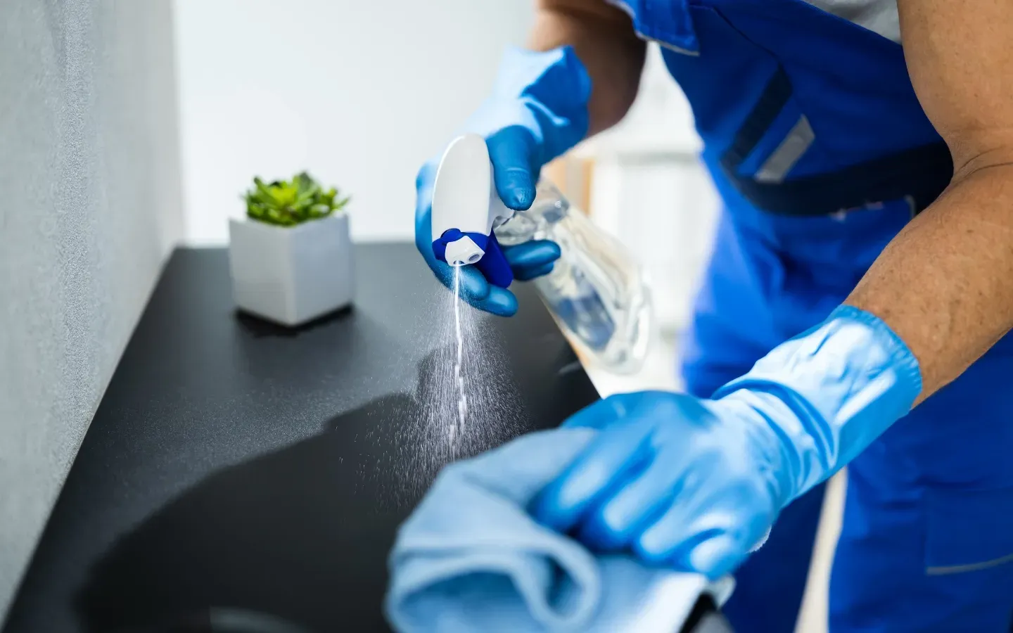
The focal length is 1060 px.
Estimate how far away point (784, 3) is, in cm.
74.8
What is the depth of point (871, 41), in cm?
75.2
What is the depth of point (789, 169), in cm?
85.4
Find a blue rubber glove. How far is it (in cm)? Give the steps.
Position in the image: (731, 449)
Edge pixels: (561, 531), (914, 358)
Size in the image = √((914 − 561)² + (531 − 358)²) = 393 px
Actual size ≈ 21.4 cm
Depth = focal length × actual size ÷ size in the image = 1060 × 21.4 ÷ 393 = 57.7 cm
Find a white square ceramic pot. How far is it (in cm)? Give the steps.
Position in the image: (292, 269)
Edge pixels: (231, 269), (354, 267)
Size in the image = √((354 − 231)² + (269 − 267)²) = 123 px
Actual size ≈ 9.3 cm
Depth = focal length × actual size ÷ size in the image = 1060 × 9.3 ÷ 123 = 80.1 cm
